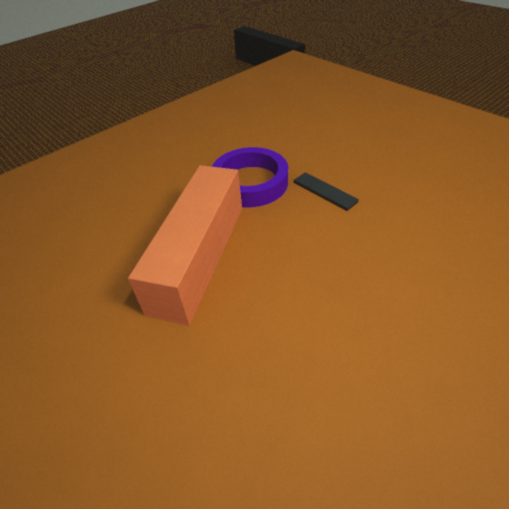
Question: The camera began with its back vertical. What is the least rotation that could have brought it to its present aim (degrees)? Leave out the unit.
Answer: 47

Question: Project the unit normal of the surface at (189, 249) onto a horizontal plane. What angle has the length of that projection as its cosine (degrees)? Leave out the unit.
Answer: 89

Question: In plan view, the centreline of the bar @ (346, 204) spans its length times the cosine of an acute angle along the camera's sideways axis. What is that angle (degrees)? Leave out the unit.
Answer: 46

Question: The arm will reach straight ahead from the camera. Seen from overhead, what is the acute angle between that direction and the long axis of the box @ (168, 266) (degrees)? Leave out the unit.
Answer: 19

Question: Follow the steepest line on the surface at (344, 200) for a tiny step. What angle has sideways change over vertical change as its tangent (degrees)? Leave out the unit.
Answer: 89

